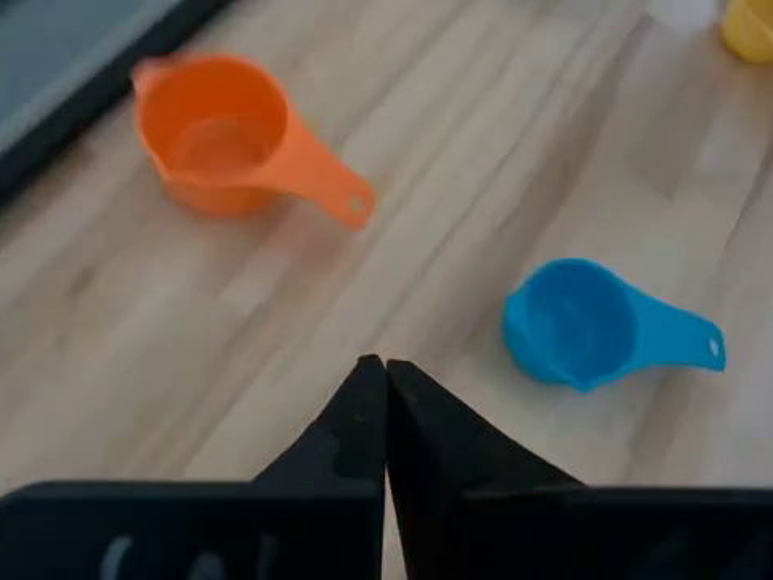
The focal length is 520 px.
Tap the orange cup at pixel (234, 147) on its right side, camera view. Does the orange cup at pixel (234, 147) end up closer or farther, relative to the blue cup at pixel (591, 331)?
=> farther
Moving leftward in the image from the orange cup at pixel (234, 147), is the gripper heading away from or toward the blue cup at pixel (591, 331)?
=> away from
